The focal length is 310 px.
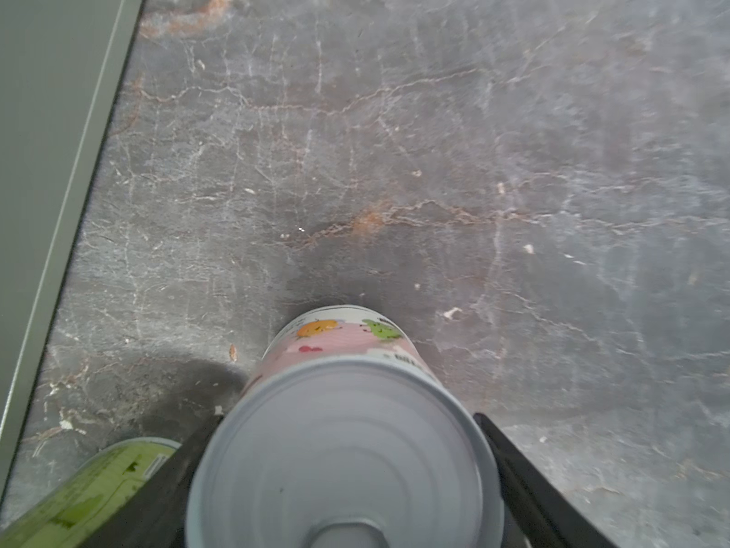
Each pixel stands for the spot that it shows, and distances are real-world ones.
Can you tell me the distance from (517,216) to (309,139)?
0.338 feet

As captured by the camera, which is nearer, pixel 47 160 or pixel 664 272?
pixel 47 160

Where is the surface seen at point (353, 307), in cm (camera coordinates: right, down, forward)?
(-0.6, 1.4, 13.8)

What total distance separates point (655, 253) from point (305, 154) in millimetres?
176

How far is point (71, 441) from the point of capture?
0.418 feet

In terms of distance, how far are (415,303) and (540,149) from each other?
0.091m

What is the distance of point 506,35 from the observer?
0.145 meters

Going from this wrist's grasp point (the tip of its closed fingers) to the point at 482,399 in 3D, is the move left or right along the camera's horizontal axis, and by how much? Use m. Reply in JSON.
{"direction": "right", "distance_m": 0.062}

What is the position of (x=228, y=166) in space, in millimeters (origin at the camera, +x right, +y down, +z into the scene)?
(-61, -45, 132)

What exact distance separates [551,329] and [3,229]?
23.8cm

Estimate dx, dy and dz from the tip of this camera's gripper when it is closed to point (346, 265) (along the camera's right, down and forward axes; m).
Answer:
(-0.002, -0.051, 0.044)

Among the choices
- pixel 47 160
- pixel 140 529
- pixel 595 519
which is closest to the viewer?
pixel 140 529

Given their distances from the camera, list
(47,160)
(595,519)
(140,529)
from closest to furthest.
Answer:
(140,529) < (47,160) < (595,519)

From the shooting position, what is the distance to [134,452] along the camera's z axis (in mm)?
115

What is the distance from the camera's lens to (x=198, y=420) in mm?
134

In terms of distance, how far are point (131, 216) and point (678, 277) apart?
260mm

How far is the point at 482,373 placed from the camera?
0.150 meters

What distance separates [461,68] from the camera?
0.470 ft

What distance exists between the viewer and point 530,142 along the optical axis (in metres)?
0.149

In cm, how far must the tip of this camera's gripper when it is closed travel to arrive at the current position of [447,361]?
6.9

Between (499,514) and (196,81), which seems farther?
(196,81)

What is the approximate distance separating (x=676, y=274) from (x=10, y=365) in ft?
0.977

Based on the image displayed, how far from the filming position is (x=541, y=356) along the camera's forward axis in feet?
0.502

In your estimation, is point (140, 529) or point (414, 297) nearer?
point (140, 529)

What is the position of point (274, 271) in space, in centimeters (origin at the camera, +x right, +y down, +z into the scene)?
(-4.1, -0.1, 13.6)

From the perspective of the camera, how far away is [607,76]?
0.152m

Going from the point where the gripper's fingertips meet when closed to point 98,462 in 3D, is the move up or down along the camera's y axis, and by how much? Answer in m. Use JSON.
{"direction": "down", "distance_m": 0.018}
